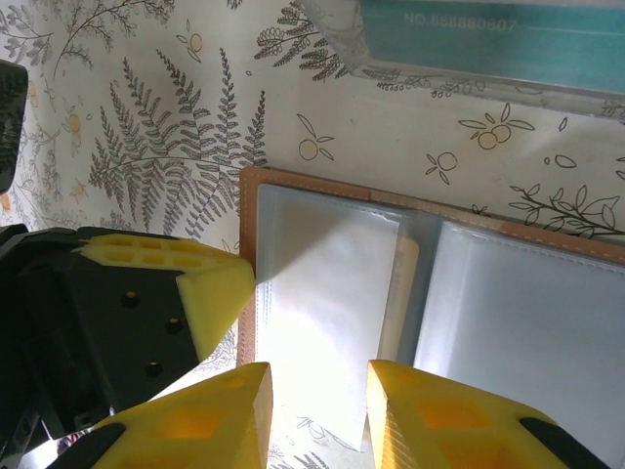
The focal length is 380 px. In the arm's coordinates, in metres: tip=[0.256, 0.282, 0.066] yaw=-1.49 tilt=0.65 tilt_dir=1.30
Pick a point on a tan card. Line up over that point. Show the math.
Tan card: pixel (403, 293)
Where the gripper would land: (395, 314)
Offset right in the image ≈ 0.003 m
Offset up in the image ≈ 0.008 m
Image right, in the arm's axes = (cos(yaw), sin(yaw)) = (cos(-1.49), sin(-1.49)) = (0.081, -0.997)
Image up, in the arm's axes = (-sin(yaw), cos(yaw)) = (0.997, 0.081)
Move = offset right * image right + offset up * image up = 0.003 * (0.081, -0.997) + 0.008 * (0.997, 0.081) = (0.008, -0.002) m
New position = tip + move = (0.256, 0.282) + (0.008, -0.002) = (0.264, 0.280) m
Distance to move = sqrt(0.008^2 + (-0.002)^2) = 0.008 m
Lined up before moving (within 0.02 m)? 0.008 < 0.02, so yes
